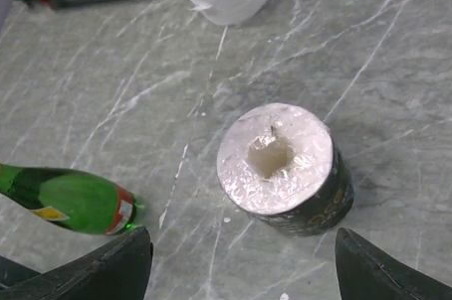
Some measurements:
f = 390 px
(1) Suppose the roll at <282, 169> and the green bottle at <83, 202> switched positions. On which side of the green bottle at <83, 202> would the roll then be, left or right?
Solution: left
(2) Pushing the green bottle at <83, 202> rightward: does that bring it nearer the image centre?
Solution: yes
